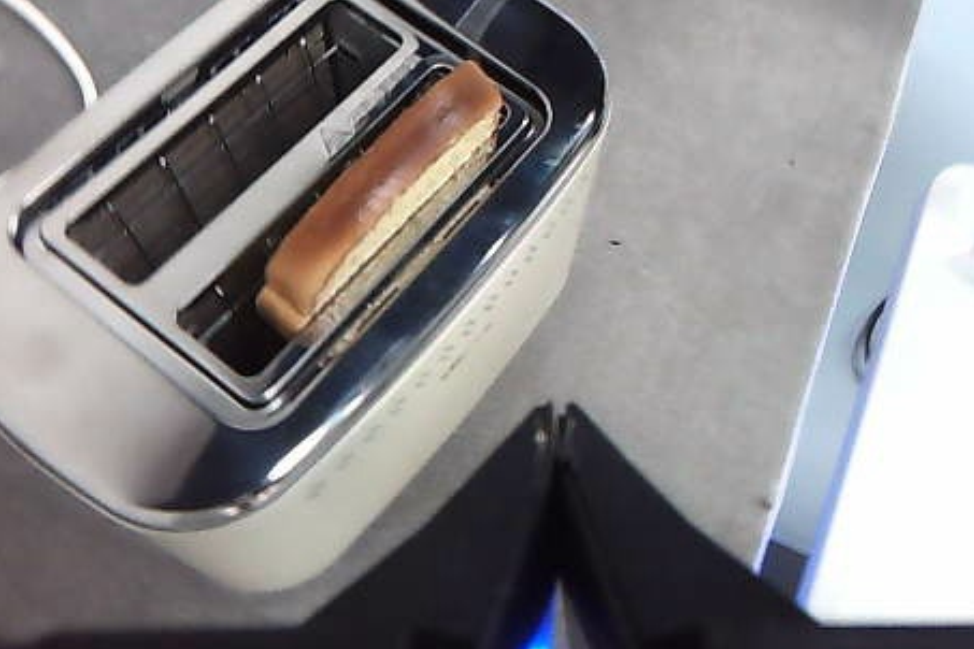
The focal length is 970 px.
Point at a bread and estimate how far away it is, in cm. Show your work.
Location: (385, 218)
Opposite edges: (270, 319), (495, 85)
Apparent span = √((495 − 270)² + (319 − 85)²) = 325 px
Real span ≈ 11.3 cm
Depth = focal length × real span / apparent span = 970 × 11.3 / 325 = 33.7 cm
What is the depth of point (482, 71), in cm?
35.5
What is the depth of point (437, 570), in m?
0.087
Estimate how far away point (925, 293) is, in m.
0.563
